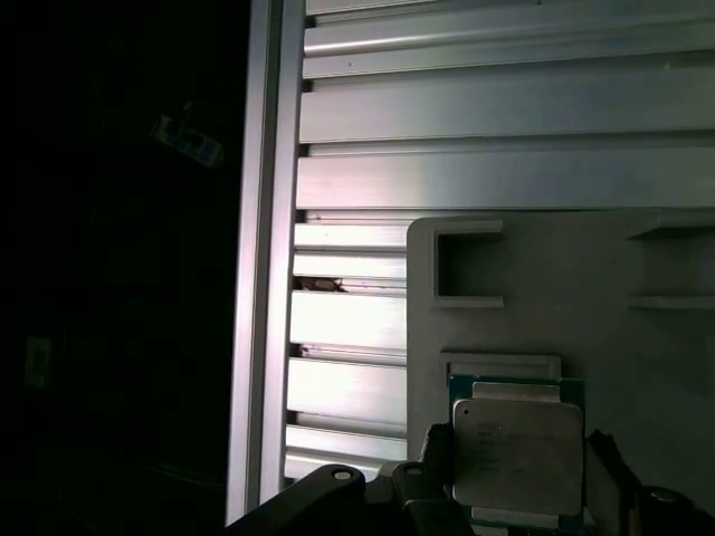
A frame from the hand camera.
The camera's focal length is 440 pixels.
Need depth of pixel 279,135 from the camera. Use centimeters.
about 25.1 cm
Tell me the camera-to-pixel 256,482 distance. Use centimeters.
about 24.3 cm
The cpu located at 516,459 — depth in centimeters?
about 15.2 cm
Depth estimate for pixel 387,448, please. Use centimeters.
about 23.1 cm
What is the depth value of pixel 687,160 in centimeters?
about 20.7 cm
